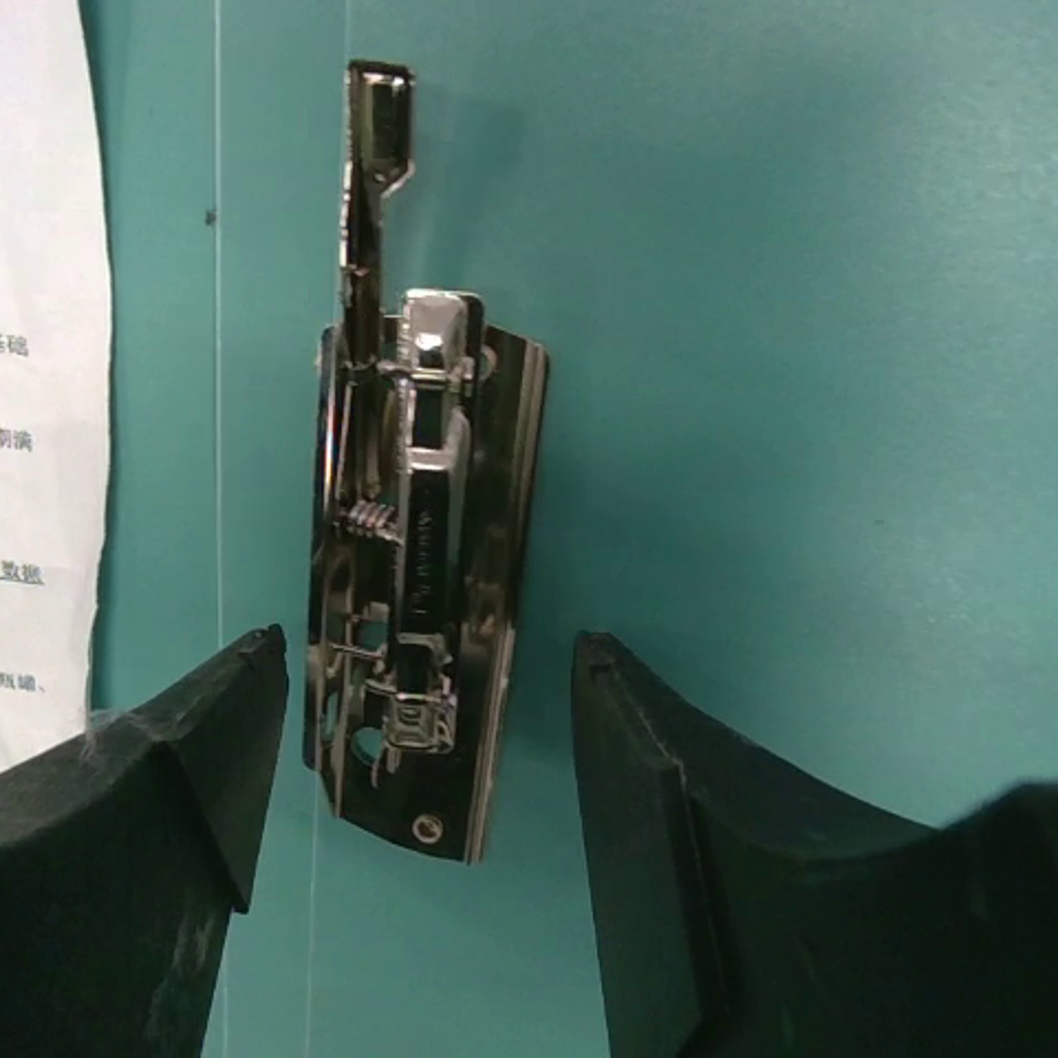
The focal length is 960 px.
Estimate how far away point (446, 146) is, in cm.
13.5
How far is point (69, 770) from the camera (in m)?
0.088
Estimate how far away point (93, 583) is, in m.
0.180
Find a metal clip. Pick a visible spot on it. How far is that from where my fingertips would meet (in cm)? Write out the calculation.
Where the fingertips would meet: pixel (420, 652), depth ≈ 14.9 cm
Metal clip: pixel (433, 380), depth ≈ 13.6 cm
Forward = object depth - fingertip depth = 13.6 - 14.9 = -1.3 cm
Right of the fingertips ≈ 0.2 cm
Down from the fingertips ≈ -4.0 cm
Total distance = sqrt(forward^2 + right^2 + down^2) = sqrt((-1.3)^2 + 0.2^2 + (-4.0)^2) = 4.2 cm
